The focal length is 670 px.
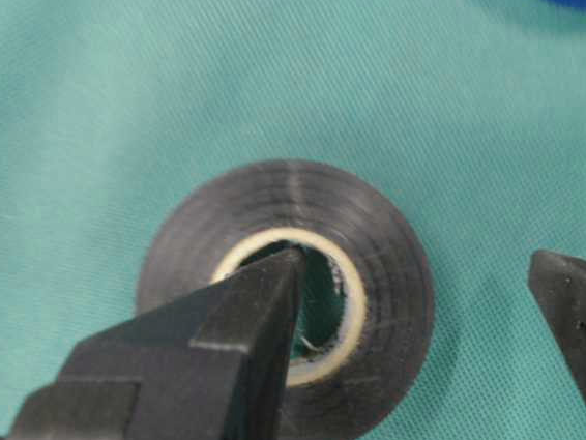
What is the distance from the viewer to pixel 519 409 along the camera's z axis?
17.5cm

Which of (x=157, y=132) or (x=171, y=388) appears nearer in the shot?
(x=171, y=388)

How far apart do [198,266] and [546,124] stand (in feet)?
0.33

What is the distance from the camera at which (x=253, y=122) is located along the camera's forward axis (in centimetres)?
17.1

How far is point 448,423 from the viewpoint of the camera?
174 millimetres

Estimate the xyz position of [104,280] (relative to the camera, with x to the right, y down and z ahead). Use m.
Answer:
(-0.047, 0.015, 0.166)

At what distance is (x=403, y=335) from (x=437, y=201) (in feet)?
0.13

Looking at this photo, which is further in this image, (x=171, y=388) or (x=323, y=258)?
(x=323, y=258)

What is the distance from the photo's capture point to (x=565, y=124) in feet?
0.59

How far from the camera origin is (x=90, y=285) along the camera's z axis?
0.545ft

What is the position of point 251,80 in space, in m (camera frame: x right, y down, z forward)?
(-0.011, -0.035, 0.172)

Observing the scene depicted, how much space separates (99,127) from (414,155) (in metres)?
0.08

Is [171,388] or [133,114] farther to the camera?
[133,114]

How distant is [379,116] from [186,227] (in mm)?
61

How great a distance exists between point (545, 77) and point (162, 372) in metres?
0.14

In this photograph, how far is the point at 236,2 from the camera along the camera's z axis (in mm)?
172

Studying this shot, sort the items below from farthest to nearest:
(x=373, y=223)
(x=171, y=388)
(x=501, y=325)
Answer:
(x=501, y=325)
(x=373, y=223)
(x=171, y=388)

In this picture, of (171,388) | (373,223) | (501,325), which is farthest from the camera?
(501,325)

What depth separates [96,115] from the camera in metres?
0.17

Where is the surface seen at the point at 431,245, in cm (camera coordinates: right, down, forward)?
(3.6, 0.7, 17.4)

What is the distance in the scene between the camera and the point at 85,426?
0.07 metres

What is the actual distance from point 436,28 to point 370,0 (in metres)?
0.02

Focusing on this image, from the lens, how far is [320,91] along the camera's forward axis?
0.569ft
